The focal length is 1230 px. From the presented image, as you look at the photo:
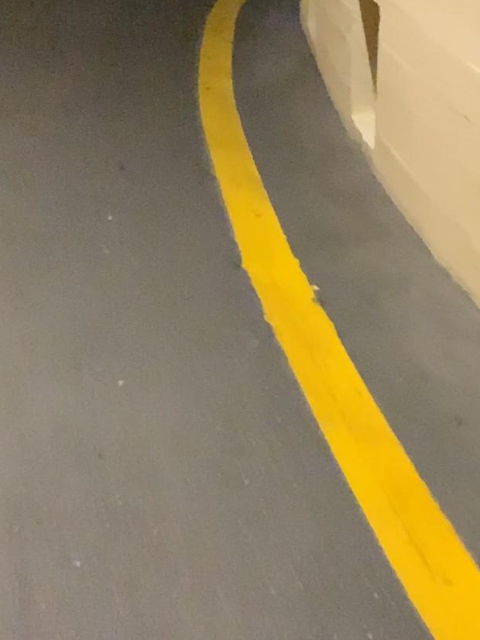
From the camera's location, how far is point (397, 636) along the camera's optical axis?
2.18m

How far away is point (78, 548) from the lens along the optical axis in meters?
2.42

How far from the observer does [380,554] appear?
2387mm

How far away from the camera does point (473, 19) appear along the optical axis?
3.13 m

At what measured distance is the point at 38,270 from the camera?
11.7 ft

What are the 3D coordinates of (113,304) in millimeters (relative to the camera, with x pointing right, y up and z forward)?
(-344, 42, 3356)

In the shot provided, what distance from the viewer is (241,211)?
11.6ft

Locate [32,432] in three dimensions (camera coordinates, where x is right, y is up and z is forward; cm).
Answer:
(-47, -25, 280)

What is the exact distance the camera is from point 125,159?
4381mm

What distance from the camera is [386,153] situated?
4047 millimetres

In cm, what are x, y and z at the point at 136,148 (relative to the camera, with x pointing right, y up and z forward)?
(-38, 63, 449)

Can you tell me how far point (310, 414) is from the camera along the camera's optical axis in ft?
9.30
